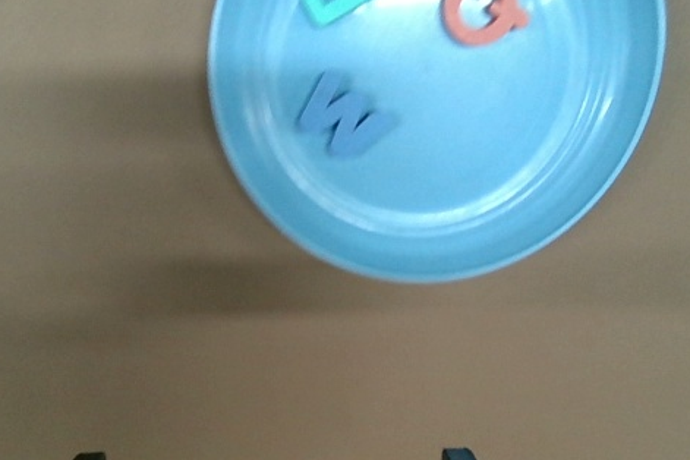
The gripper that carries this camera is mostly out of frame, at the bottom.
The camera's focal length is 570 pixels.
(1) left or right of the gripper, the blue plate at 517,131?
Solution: Right
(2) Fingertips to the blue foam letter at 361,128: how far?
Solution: 6.6 inches
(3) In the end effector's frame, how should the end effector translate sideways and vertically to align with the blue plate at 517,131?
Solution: 4.4 inches right, then 4.1 inches up
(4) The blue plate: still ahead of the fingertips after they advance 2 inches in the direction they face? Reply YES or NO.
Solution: YES
